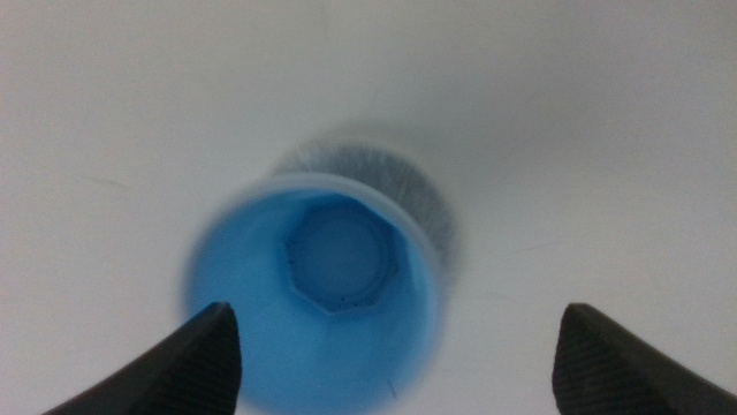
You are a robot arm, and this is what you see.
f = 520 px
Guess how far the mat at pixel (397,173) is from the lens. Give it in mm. Roughly 208 mm.
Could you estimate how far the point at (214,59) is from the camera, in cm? Approximately 20.6 cm.
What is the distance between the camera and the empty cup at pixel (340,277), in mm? 211 mm or so.
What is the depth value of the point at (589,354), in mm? Looks like 101 mm.
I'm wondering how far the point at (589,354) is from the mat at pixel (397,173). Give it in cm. Somewhere around 11.8 cm.
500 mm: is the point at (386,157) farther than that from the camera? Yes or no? No.
